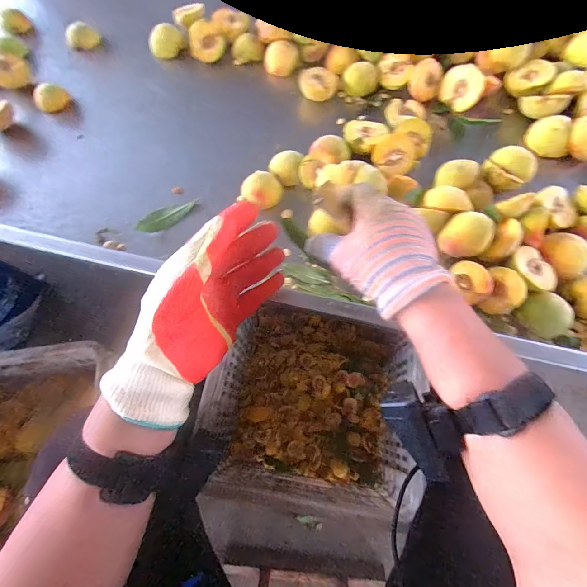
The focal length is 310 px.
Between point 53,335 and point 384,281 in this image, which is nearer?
point 384,281

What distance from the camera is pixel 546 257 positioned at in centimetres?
41.3

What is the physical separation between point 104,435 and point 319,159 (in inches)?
16.71

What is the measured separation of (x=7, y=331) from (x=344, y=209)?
988mm

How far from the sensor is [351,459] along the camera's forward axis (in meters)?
0.642

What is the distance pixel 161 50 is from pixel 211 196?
36.3 cm

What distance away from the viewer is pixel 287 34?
58.2 centimetres

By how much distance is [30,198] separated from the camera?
0.517 metres

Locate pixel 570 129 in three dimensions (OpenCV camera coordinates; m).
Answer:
(0.424, -0.251, 0.481)

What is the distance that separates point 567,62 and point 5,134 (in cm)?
99.5

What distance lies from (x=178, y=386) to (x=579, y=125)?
662 millimetres

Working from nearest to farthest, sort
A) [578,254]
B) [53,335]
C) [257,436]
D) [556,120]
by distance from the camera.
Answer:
1. [578,254]
2. [556,120]
3. [257,436]
4. [53,335]

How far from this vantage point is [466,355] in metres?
0.221

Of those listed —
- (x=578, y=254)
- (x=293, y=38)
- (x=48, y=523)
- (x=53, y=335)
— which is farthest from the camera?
(x=53, y=335)

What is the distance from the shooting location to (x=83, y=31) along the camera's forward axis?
0.630m

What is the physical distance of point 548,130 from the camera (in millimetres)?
495

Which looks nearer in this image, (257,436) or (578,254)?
(578,254)

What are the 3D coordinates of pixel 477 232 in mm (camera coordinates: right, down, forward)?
(230, -76, 392)

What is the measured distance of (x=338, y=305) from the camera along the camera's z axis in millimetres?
363

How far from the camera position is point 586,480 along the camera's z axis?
19.7 centimetres

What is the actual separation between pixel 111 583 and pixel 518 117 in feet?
2.604

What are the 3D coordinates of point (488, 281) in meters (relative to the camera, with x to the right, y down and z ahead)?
(0.237, -0.015, 0.381)

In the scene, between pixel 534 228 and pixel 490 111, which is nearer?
pixel 534 228
